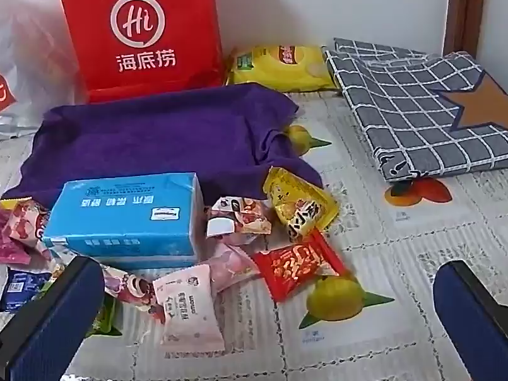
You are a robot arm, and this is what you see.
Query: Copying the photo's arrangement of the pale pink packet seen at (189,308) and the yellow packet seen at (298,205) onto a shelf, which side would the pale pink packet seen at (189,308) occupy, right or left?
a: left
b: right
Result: a
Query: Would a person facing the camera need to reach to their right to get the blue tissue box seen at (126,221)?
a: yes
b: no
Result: a
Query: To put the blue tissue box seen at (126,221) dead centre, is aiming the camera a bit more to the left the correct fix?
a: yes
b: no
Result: a
